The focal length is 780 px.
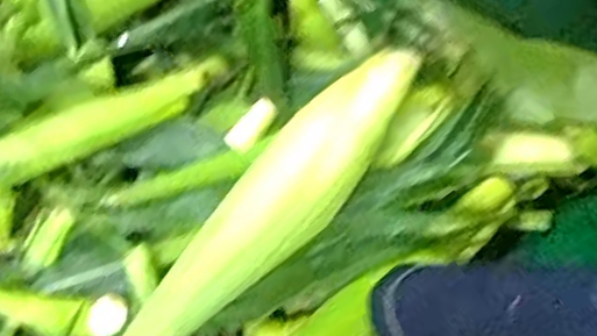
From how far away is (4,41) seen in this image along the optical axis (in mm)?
463

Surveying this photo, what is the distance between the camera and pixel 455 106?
45.2cm

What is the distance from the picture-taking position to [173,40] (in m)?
0.54

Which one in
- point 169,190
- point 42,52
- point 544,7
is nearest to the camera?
point 169,190

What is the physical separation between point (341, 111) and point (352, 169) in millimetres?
32

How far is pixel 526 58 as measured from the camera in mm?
485

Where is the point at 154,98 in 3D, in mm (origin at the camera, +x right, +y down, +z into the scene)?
(-83, -40, 444)

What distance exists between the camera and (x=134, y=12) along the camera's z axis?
1.694 ft

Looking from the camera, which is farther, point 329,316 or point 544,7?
point 544,7

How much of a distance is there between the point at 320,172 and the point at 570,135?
20.5 cm

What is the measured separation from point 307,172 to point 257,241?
1.67 inches

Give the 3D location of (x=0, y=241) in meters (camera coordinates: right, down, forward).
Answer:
(-0.162, 0.040, 0.419)

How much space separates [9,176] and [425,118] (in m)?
0.23

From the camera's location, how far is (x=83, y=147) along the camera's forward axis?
432 millimetres

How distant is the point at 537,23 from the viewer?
1.865ft

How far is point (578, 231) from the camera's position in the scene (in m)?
0.52

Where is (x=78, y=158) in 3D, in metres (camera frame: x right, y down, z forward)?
(-0.125, -0.005, 0.438)

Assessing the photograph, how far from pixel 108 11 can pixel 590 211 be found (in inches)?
13.54

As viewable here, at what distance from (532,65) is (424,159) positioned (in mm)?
104

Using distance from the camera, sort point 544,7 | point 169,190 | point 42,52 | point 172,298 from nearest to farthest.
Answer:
1. point 172,298
2. point 169,190
3. point 42,52
4. point 544,7

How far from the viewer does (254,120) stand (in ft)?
1.48

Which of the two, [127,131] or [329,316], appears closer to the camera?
[329,316]
